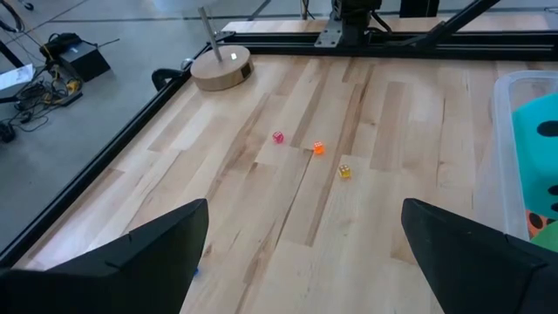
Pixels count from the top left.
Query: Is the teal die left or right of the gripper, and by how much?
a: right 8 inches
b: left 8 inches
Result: a: right 8 inches
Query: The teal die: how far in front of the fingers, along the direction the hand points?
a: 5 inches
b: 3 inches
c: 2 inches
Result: a: 5 inches
